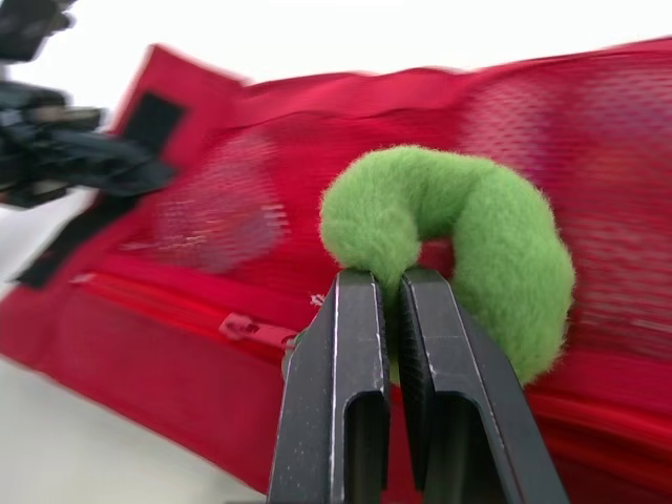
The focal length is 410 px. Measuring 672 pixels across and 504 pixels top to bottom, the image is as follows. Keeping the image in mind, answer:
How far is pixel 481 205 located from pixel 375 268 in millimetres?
31

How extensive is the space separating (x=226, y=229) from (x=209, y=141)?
75 mm

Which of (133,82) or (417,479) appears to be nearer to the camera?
(417,479)

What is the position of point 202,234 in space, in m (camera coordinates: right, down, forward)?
(-0.059, -0.008, 0.176)

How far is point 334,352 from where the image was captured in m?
0.06

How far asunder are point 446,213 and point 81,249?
182 millimetres

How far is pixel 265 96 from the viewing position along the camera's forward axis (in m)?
0.22

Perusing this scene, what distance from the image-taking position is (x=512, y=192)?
0.09 metres

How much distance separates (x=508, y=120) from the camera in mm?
142

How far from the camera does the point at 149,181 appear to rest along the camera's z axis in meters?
0.21

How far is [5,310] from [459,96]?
0.742ft

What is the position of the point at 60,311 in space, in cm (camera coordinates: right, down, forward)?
(-12.3, 2.6, 17.9)

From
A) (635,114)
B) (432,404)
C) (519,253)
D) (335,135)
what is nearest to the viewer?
(432,404)

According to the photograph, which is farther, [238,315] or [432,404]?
[238,315]

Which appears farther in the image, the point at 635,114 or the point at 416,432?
the point at 635,114

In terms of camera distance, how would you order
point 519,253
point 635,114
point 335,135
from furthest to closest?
1. point 335,135
2. point 635,114
3. point 519,253

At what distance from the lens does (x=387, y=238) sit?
0.291 ft

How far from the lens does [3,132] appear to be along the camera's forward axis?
198 mm

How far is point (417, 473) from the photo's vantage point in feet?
0.22

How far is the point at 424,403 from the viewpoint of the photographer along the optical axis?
0.201 feet

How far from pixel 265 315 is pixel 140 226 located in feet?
0.33

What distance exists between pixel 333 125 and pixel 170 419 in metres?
0.13

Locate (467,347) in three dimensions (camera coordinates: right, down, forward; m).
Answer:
(0.021, 0.015, 0.065)
